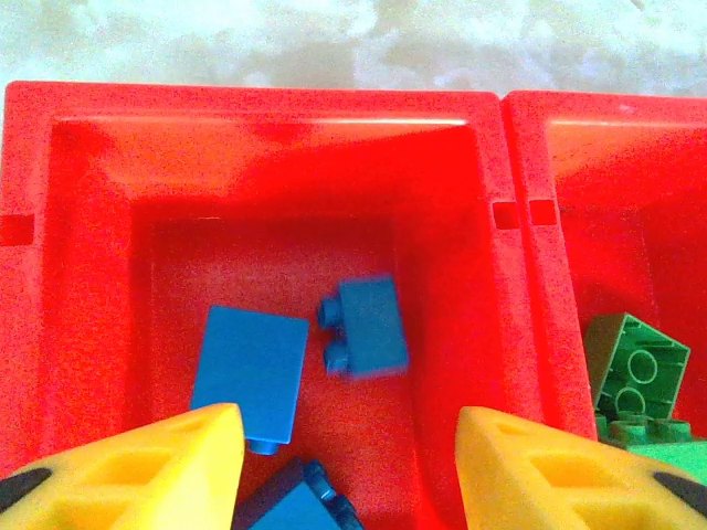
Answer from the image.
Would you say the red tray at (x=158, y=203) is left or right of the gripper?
I'd say left.

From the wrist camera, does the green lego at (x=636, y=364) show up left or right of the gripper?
Right, that's it.

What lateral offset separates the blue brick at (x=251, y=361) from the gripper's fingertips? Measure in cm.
Approximately 3.1 centimeters to the left.

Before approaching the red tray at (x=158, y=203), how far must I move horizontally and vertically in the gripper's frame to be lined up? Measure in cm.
The alignment correction needed for the red tray at (x=158, y=203) in the end effector's frame is 6.6 centimeters to the left and 2.7 centimeters up.

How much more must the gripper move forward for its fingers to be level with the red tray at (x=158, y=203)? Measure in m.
It's 0.074 meters.

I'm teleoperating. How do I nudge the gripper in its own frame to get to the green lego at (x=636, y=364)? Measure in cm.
The gripper should go 11.6 centimeters to the right, 3.9 centimeters down and 7.1 centimeters forward.

